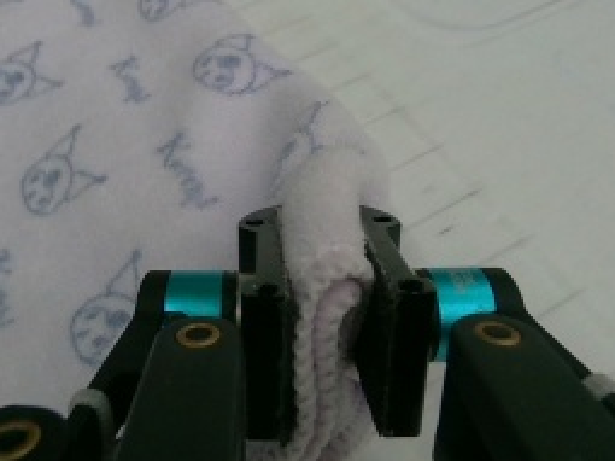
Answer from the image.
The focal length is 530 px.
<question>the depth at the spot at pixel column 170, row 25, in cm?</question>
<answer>Estimated at 18.1cm.</answer>
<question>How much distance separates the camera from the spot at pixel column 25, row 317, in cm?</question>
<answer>Close to 12.9cm.</answer>
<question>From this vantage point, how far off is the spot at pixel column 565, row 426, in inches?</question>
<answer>About 2.2in.</answer>
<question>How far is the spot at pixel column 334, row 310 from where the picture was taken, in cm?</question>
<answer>Looks like 8.8cm.</answer>
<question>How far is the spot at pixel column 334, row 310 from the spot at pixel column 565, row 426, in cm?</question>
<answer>They're about 3.9cm apart.</answer>
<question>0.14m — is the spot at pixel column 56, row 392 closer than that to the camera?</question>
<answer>Yes</answer>
